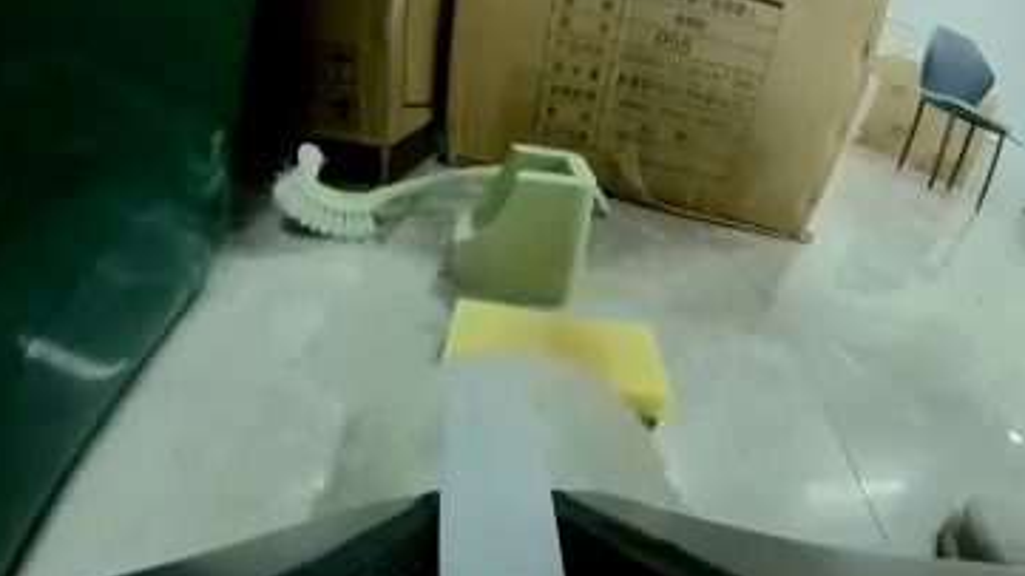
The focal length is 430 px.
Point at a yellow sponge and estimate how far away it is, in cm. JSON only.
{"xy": [617, 353], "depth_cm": 27.8}
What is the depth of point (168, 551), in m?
0.17
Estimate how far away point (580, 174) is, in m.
0.34
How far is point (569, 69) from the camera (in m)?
0.52
